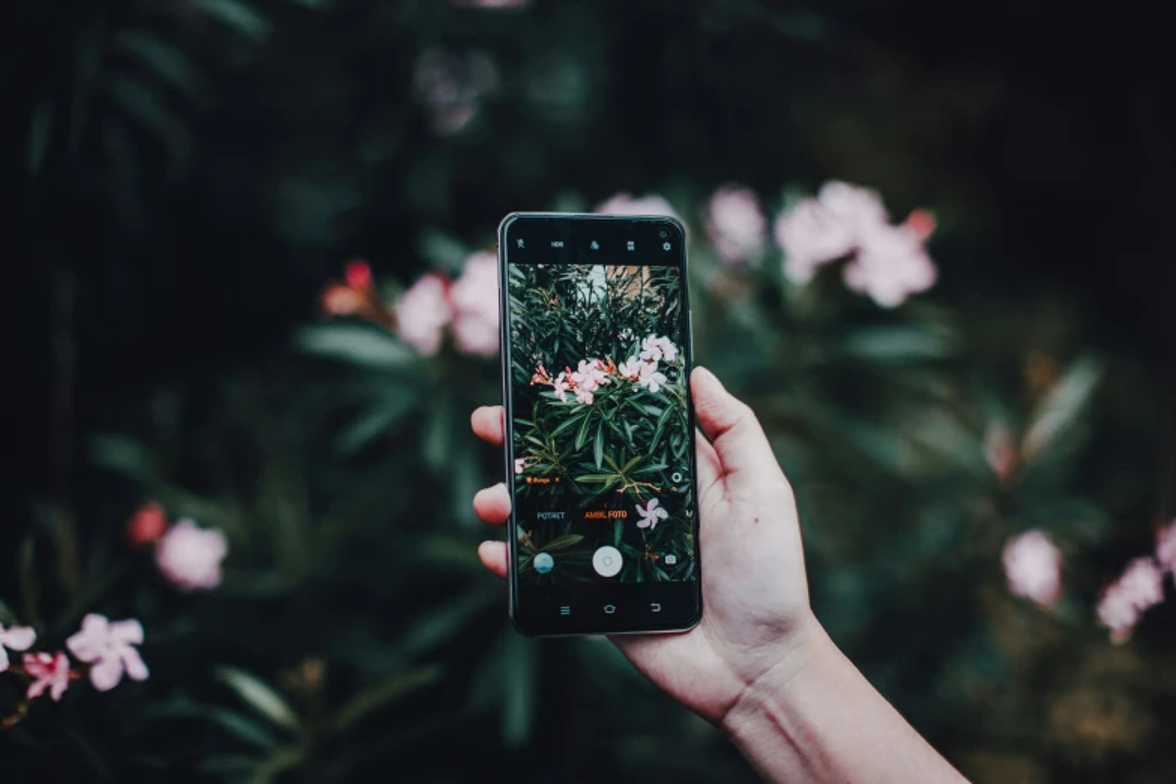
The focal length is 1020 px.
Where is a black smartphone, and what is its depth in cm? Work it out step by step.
Position in the image: (598, 424)
Opposite edges: (589, 217), (610, 631)
Span in the image = √((610 − 589)² + (631 − 217)²) = 415 px
Real span ≈ 16.1 cm
Distance = focal length × real span ÷ span in the image = 1020 × 16.1 ÷ 415 = 39.6 cm
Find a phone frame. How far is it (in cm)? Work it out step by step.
Position in the image: (509, 419)
Opposite edges: (584, 215), (606, 633)
Span in the image = √((606 − 584)² + (633 − 215)²) = 419 px
Real span ≈ 15.9 cm
Distance = focal length × real span ÷ span in the image = 1020 × 15.9 ÷ 419 = 38.7 cm
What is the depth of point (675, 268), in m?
0.409
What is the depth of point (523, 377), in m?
0.395
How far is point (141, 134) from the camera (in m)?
0.568
